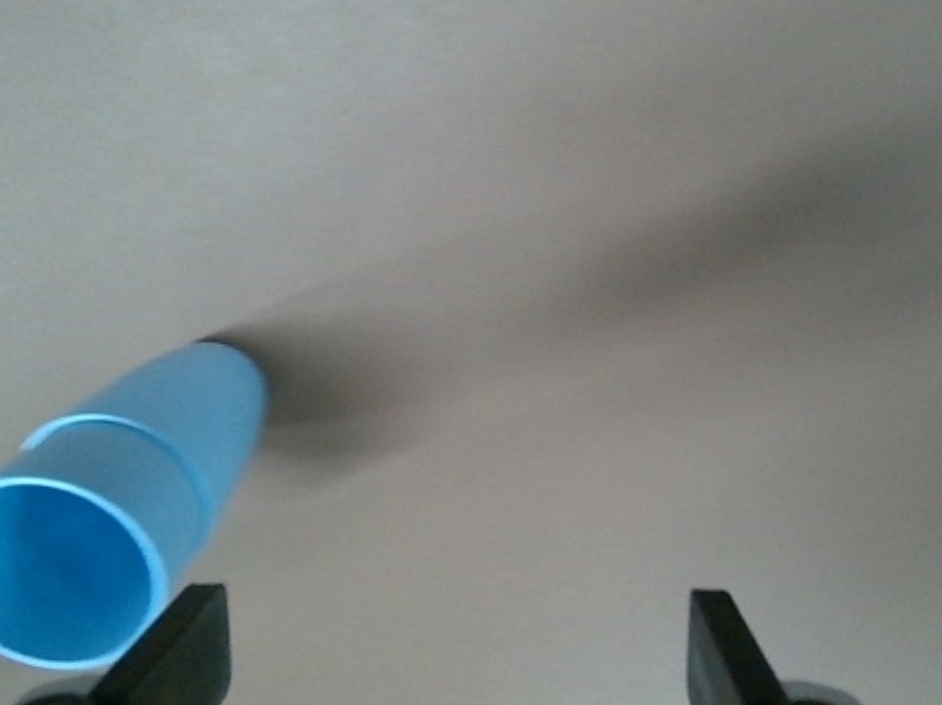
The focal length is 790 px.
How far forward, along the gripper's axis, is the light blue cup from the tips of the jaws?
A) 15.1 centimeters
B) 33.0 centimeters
A
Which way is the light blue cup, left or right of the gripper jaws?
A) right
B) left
B
